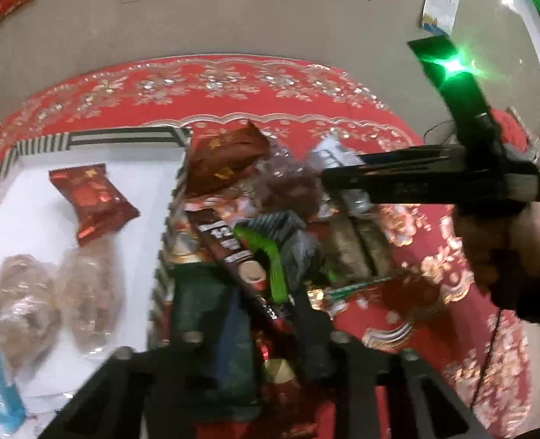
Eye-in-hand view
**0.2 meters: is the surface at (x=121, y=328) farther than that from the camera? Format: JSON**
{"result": false}

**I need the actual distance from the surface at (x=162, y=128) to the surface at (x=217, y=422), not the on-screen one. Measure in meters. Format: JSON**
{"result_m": 0.205}

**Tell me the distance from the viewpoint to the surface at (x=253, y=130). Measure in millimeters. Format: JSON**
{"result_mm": 168}

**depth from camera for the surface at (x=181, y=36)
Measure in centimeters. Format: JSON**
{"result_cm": 37.0}

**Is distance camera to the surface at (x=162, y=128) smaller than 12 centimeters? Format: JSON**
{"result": false}

